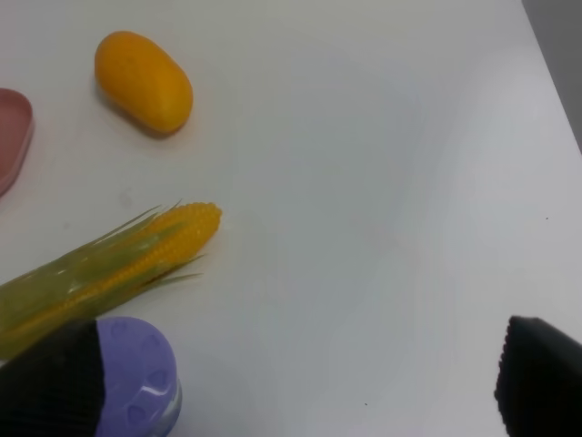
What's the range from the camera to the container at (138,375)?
30 centimeters

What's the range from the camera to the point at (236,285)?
41 centimeters

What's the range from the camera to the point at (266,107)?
54 centimeters

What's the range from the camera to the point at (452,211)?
44 centimeters

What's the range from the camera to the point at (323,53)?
59 centimeters

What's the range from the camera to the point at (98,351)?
12 centimeters

